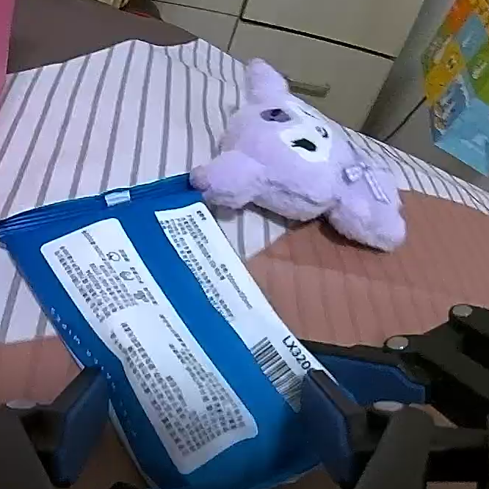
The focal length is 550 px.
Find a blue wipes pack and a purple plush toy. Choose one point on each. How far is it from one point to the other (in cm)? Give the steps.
Blue wipes pack: pixel (151, 299), depth ≈ 17.1 cm
Purple plush toy: pixel (286, 159), depth ≈ 22.9 cm
Offset in the image plane ≈ 7.5 cm
Depth offset = 22.9 − 17.1 = 5.8 cm
Distance = √(offset in the image plane² + depth offset²) = √(7.5² + 5.8²) = 9.5 cm
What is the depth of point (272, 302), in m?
0.218
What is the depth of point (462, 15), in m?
0.705
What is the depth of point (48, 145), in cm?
24.5
